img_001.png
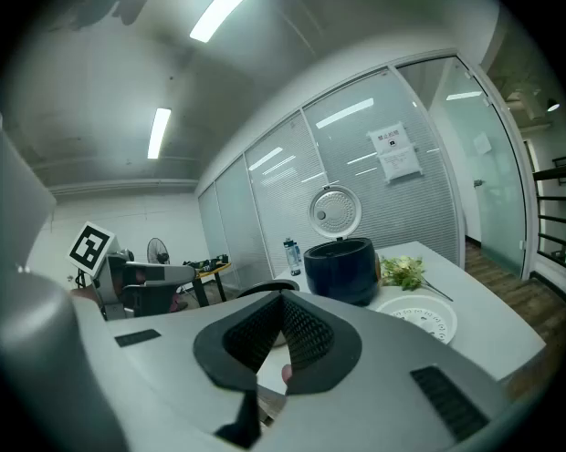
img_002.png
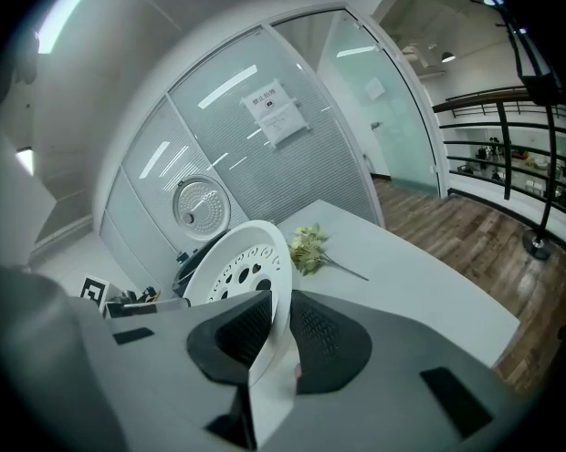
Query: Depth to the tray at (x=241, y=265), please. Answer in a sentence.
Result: Seen from the camera, the tray at (x=241, y=265) lies at a depth of 0.18 m.
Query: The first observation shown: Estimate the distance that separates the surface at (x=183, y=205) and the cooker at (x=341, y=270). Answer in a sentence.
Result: The surface at (x=183, y=205) and the cooker at (x=341, y=270) are 3.95 m apart.
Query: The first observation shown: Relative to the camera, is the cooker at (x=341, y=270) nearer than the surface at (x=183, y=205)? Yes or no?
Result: yes
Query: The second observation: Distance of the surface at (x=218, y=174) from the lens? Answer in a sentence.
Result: Relative to the camera, the surface at (x=218, y=174) sits at a depth of 1.10 m.
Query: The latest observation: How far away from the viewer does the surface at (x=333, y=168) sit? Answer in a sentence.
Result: The estimated depth of the surface at (x=333, y=168) from the camera is 1.06 m.
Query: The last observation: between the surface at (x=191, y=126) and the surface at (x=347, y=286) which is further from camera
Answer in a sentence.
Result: Comparing the surface at (x=191, y=126) with the surface at (x=347, y=286), the object at greater depth is the surface at (x=191, y=126).
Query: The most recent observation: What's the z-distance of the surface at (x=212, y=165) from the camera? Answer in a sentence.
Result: In camera coordinates, the surface at (x=212, y=165) has a depth of 1.07 m.
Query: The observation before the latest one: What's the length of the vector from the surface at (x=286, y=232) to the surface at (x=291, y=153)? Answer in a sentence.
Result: Going straight from the surface at (x=286, y=232) to the surface at (x=291, y=153) covers 0.98 m.
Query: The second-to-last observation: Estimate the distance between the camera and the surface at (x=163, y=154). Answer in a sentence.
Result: The camera sees the surface at (x=163, y=154) at a depth of 2.23 m.
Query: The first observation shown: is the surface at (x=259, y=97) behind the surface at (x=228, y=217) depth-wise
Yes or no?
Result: no
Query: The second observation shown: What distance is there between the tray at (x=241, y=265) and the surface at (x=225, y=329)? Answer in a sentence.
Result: The tray at (x=241, y=265) and the surface at (x=225, y=329) sit about 0.13 m from each other.
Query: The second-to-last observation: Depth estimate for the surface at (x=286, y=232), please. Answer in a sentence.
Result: From the lens, the surface at (x=286, y=232) is about 1.75 m away.
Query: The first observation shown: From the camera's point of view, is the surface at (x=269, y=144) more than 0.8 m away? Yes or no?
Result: yes
